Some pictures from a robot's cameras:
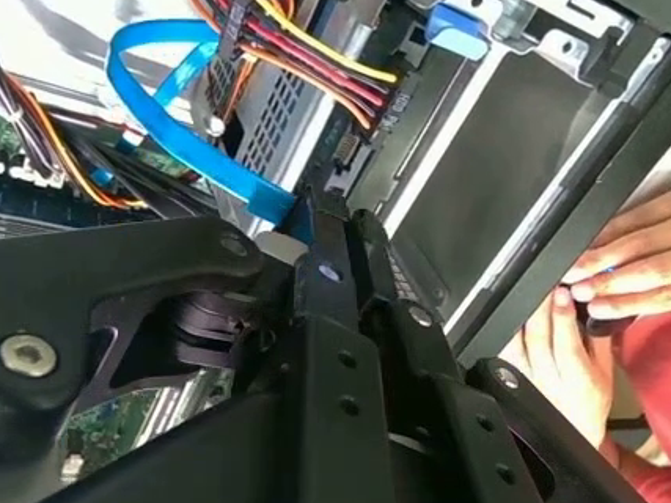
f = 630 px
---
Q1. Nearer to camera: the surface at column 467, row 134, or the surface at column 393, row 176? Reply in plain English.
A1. Comparing how far the surface at column 467, row 134 and the surface at column 393, row 176 are from the camera, the nearer is the surface at column 393, row 176.

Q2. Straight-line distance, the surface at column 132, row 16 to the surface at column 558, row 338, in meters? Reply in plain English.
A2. Straight-line distance, the surface at column 132, row 16 to the surface at column 558, row 338: 0.39 m.

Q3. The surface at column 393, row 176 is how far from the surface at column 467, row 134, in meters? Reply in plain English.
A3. Going straight from the surface at column 467, row 134 to the surface at column 393, row 176 covers 0.09 m.

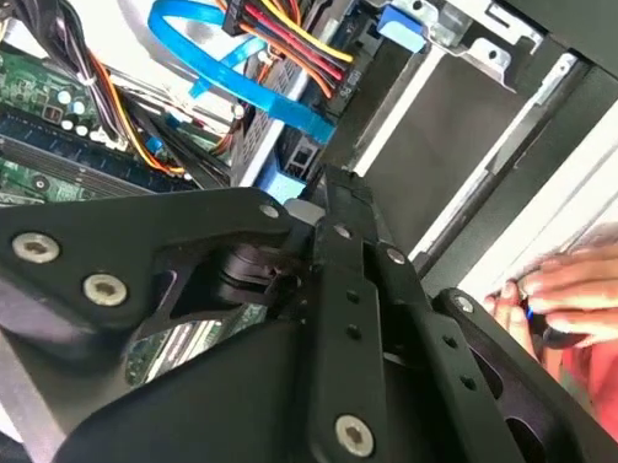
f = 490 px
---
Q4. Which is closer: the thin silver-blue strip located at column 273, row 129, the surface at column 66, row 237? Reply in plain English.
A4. Measured from the camera, the closer of the thin silver-blue strip located at column 273, row 129 and the surface at column 66, row 237 is the surface at column 66, row 237.

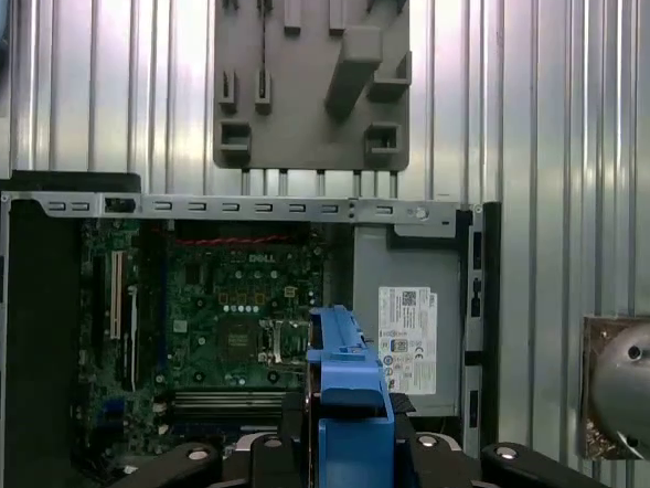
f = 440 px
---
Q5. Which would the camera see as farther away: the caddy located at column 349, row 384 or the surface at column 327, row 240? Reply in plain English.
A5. In this photo, of the caddy located at column 349, row 384 and the surface at column 327, row 240, the more distant one is the surface at column 327, row 240.

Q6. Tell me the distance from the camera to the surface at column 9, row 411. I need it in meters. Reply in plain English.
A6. The camera's distance to the surface at column 9, row 411 comes out to 0.29 m.

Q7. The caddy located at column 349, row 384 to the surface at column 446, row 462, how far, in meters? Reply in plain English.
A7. The caddy located at column 349, row 384 and the surface at column 446, row 462 are 0.03 m apart.

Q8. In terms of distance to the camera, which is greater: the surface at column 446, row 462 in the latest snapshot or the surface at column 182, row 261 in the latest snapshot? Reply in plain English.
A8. Of the surface at column 446, row 462 in the latest snapshot and the surface at column 182, row 261 in the latest snapshot, the one with the larger depth is the surface at column 182, row 261 in the latest snapshot.

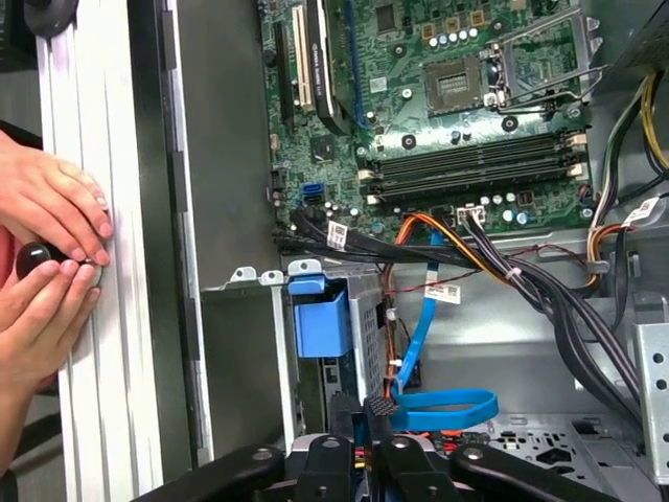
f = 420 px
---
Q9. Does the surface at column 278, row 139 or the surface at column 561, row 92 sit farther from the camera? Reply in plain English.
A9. Between the surface at column 561, row 92 and the surface at column 278, row 139, the one that lies farther from the camera is the surface at column 278, row 139.

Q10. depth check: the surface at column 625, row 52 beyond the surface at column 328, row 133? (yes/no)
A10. no

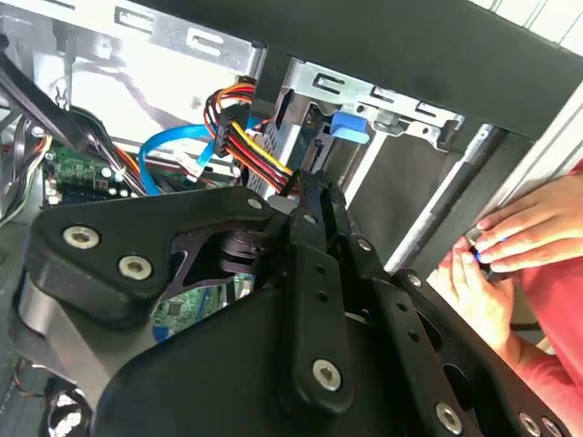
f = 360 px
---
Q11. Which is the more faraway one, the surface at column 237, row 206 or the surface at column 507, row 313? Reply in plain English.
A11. Measured from the camera, the farther of the surface at column 237, row 206 and the surface at column 507, row 313 is the surface at column 507, row 313.

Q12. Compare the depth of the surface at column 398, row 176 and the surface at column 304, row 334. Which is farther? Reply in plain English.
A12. Of the surface at column 398, row 176 and the surface at column 304, row 334, the one with the larger depth is the surface at column 398, row 176.

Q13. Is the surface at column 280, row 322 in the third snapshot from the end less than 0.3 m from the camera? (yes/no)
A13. no

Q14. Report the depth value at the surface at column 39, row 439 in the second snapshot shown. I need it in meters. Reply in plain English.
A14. The scene depth at the surface at column 39, row 439 in the second snapshot shown is 0.07 m.

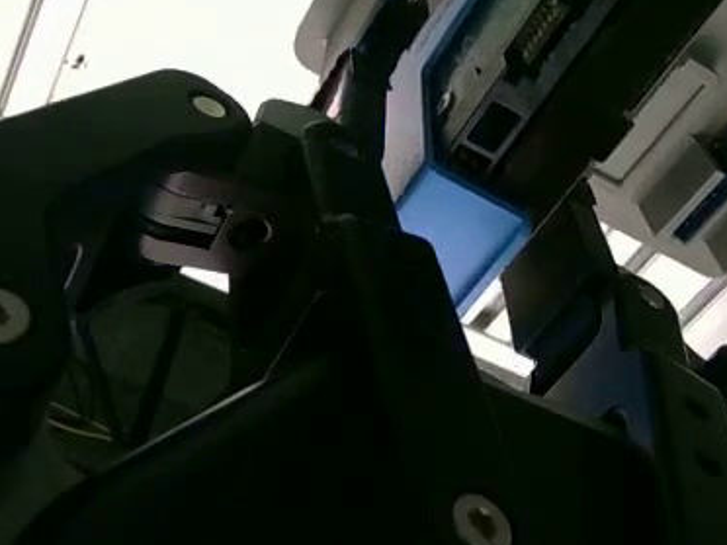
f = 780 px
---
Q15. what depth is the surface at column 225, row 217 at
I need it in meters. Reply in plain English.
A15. The photo places the surface at column 225, row 217 at a depth of 0.11 m.

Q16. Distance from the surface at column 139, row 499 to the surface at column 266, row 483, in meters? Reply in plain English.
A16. The actual distance between the surface at column 266, row 483 and the surface at column 139, row 499 is close to 0.01 m.

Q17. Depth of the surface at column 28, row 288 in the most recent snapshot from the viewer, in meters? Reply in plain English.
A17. The scene depth at the surface at column 28, row 288 in the most recent snapshot is 0.07 m.

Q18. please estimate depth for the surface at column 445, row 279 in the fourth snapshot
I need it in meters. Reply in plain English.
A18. The distance from the camera to the surface at column 445, row 279 in the fourth snapshot is 0.28 m.

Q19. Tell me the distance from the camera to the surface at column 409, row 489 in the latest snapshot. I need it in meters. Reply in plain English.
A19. The surface at column 409, row 489 in the latest snapshot is at a depth of 0.07 m.

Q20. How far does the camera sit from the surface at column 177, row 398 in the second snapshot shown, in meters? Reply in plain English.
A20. The distance between the lens and the surface at column 177, row 398 in the second snapshot shown is 0.07 m.

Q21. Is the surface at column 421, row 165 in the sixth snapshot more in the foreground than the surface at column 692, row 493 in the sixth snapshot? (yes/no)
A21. no

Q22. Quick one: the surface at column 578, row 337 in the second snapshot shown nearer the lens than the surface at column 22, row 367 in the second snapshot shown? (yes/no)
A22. no

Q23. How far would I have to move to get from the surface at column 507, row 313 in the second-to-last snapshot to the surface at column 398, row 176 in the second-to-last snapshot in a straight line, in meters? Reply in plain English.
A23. As the crow flies, the surface at column 507, row 313 in the second-to-last snapshot to the surface at column 398, row 176 in the second-to-last snapshot is 0.39 m.

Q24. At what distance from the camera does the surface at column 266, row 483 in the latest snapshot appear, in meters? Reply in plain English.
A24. The scene depth at the surface at column 266, row 483 in the latest snapshot is 0.07 m.

